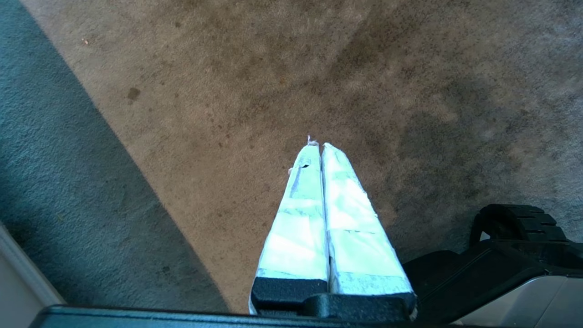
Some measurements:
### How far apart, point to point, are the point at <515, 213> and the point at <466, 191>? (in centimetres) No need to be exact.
9 centimetres

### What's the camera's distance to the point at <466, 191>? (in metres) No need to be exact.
0.52 metres

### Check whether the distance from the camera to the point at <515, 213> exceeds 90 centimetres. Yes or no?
no

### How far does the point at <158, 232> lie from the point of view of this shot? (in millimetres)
551 millimetres

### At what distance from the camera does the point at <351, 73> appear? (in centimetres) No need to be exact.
48 centimetres

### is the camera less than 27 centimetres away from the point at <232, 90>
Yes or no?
no

